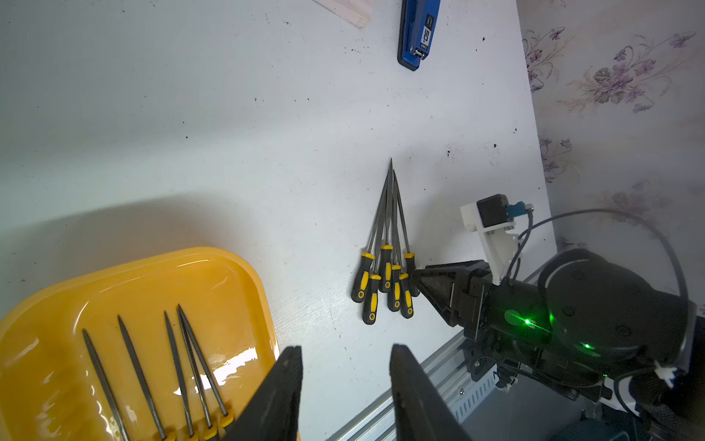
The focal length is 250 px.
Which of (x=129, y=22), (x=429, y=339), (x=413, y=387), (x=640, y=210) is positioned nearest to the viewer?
(x=413, y=387)

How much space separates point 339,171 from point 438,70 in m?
0.246

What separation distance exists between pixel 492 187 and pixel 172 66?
0.506m

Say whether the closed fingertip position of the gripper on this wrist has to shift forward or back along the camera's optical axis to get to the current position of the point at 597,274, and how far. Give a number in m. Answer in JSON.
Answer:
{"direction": "forward", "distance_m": 0.102}

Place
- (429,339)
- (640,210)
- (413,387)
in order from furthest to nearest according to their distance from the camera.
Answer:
(640,210) → (429,339) → (413,387)

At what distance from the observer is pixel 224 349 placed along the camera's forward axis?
0.260 m

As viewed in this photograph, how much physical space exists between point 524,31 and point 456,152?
0.401 meters

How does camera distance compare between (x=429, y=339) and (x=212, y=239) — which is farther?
(x=429, y=339)

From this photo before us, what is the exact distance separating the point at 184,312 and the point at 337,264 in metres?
0.170

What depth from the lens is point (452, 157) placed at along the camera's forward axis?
418mm

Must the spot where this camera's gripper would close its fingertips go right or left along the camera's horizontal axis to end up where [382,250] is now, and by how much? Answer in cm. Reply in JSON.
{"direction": "right", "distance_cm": 4.9}

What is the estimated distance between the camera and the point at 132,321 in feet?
0.744

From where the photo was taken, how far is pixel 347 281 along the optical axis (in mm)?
328

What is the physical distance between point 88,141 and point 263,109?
156 millimetres

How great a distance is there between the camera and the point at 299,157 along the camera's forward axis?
0.299 metres

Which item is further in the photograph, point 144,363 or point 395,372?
point 144,363

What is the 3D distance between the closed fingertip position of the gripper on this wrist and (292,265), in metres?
0.210

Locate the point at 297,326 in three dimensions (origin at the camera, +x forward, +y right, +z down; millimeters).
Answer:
(298, -61, 122)

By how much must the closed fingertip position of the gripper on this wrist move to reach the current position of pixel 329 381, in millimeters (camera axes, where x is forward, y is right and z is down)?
(222, -24, 146)

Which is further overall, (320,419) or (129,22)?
(320,419)

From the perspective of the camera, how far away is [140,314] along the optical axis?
22.9 centimetres

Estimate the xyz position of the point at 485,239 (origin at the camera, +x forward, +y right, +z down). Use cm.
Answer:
(27.6, 15.4, 2.3)

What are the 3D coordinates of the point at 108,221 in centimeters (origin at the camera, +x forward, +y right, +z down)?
(22.1, -21.5, 0.3)

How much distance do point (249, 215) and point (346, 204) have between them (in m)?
0.120

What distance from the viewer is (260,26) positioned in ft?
0.916

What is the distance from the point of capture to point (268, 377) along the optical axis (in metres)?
0.077

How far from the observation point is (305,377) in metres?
0.302
